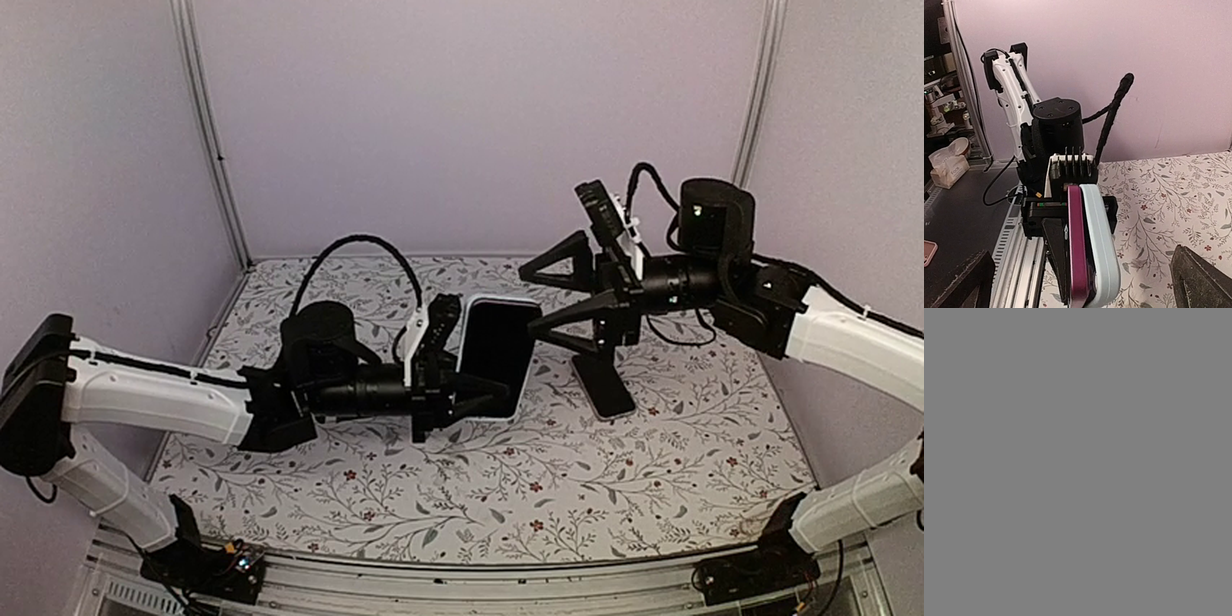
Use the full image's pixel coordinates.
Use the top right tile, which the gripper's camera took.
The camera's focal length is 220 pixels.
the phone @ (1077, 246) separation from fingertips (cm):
1
